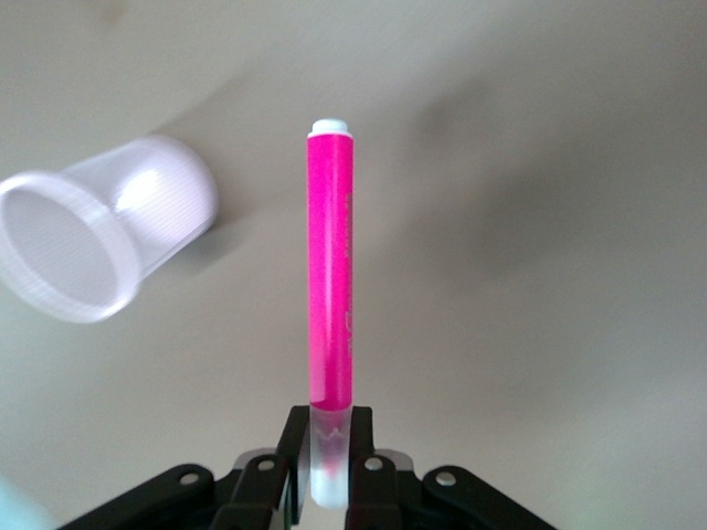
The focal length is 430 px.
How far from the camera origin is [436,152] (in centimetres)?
25.4

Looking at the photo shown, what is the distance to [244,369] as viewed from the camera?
39.4cm

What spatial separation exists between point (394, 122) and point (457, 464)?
316mm

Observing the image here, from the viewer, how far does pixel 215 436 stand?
0.46 metres

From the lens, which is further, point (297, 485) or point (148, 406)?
point (148, 406)

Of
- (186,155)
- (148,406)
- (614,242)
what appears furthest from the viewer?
(148,406)

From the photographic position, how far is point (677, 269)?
0.26 metres

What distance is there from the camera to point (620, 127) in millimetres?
226

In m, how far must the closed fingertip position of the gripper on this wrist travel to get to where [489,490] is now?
0.07

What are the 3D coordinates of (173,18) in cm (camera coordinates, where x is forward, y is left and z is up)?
(24.5, 10.6, 14.5)

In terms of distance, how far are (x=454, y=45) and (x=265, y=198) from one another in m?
0.15

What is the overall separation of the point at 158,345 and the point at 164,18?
0.28 metres

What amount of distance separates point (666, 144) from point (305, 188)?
0.682 feet

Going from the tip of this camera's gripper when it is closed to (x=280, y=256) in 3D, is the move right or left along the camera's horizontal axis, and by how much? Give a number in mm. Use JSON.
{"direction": "left", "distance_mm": 47}

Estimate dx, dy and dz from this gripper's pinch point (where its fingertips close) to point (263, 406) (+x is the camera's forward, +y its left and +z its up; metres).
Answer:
(0.254, 0.081, -0.072)

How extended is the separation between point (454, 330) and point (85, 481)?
1.916 ft

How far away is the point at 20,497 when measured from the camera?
26.25 inches

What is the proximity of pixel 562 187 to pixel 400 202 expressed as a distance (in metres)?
0.10

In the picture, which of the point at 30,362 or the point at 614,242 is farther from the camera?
the point at 30,362

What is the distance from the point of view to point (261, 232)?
31.0 cm

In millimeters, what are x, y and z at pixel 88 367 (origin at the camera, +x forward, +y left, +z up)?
(446, 282, -102)

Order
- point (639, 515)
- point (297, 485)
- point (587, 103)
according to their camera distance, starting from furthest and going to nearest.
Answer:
point (639, 515) → point (587, 103) → point (297, 485)

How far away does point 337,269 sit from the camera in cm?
13.6

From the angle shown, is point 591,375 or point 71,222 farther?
point 591,375

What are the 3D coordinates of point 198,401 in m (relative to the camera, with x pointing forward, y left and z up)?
(0.437, 0.163, -0.135)

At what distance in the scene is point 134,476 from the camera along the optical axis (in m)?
0.55

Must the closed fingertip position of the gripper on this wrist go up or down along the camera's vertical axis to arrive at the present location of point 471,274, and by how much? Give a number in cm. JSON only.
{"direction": "up", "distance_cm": 5.9}
